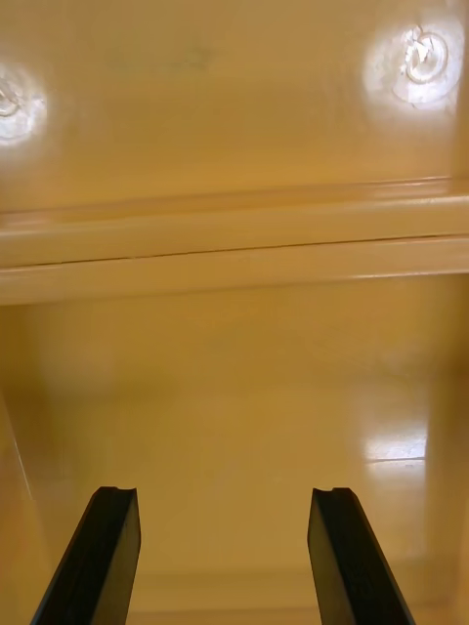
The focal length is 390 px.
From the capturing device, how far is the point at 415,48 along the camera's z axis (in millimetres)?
184

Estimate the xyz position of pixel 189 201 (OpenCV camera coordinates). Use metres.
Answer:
(-0.020, -0.059, 0.205)

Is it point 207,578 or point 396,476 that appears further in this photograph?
point 207,578

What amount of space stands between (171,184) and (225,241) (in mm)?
74

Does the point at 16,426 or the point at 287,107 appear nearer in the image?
the point at 287,107

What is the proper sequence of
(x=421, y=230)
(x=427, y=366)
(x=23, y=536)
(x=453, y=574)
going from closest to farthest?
(x=421, y=230)
(x=427, y=366)
(x=23, y=536)
(x=453, y=574)

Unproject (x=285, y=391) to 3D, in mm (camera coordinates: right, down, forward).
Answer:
(37, 49, 239)

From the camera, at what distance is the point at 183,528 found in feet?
0.89

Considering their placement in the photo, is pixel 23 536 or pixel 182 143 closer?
pixel 182 143

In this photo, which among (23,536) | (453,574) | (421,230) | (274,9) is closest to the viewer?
(421,230)

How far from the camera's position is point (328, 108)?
0.631 ft

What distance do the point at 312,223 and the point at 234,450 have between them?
0.17 metres

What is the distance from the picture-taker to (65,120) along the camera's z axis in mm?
194

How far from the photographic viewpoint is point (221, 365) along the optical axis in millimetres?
234

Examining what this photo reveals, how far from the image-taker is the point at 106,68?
0.612 ft

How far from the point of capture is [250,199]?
0.669ft

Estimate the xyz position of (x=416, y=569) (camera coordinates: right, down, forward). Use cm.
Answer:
(14.2, 19.2, 28.4)

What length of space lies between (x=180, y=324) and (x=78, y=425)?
3.79 inches

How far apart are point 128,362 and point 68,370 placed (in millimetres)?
37

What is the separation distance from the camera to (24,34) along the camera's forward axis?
0.18 m

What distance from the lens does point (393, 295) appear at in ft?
0.72

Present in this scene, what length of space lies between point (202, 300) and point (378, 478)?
0.561ft

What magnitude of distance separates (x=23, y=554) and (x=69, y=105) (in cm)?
28.0
